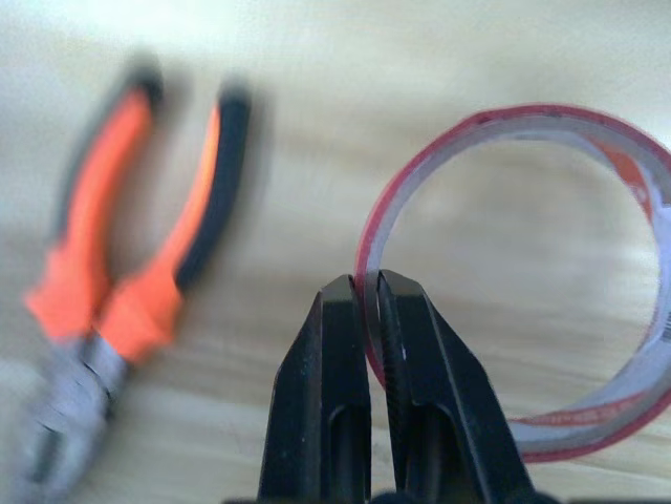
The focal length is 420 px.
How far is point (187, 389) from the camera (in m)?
0.140
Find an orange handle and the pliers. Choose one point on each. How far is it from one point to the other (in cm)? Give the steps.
Orange handle: pixel (138, 317), depth ≈ 12.8 cm
Pliers: pixel (103, 330), depth ≈ 12.7 cm
Offset across the image ≈ 1.2 cm
Depth offset = 12.8 − 12.7 = 0.1 cm
Straight-line distance = √(offset across the image² + depth offset²) = √(1.2² + 0.1²) = 1.2 cm
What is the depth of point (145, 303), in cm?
12.9
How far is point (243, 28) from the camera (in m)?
0.162
